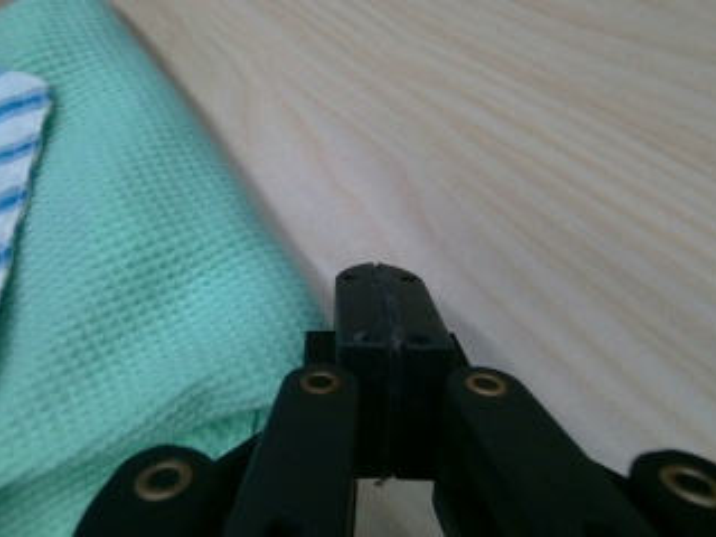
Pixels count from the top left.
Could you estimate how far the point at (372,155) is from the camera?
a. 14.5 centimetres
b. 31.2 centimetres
a. 14.5 centimetres

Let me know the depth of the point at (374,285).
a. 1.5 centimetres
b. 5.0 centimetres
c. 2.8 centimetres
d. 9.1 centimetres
d. 9.1 centimetres

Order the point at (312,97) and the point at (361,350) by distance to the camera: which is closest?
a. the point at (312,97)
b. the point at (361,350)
b. the point at (361,350)

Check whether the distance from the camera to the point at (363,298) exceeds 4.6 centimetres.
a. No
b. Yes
b. Yes

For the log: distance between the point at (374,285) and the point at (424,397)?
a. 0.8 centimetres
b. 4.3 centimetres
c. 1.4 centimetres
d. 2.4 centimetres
d. 2.4 centimetres

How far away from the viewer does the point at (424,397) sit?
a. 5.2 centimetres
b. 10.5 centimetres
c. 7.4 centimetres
c. 7.4 centimetres

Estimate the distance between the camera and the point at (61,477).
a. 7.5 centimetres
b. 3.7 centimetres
a. 7.5 centimetres

